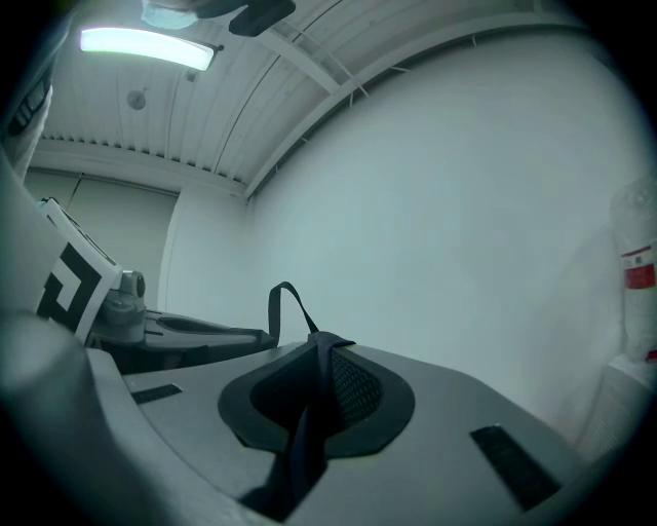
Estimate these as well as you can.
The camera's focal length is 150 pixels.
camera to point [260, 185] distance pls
The depth is 2285 mm.
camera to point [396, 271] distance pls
The depth is 722 mm.
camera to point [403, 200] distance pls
The depth is 732 mm.
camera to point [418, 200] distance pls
The depth is 677 mm.
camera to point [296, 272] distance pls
The depth is 1266 mm.
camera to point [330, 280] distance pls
The depth is 1008 mm.
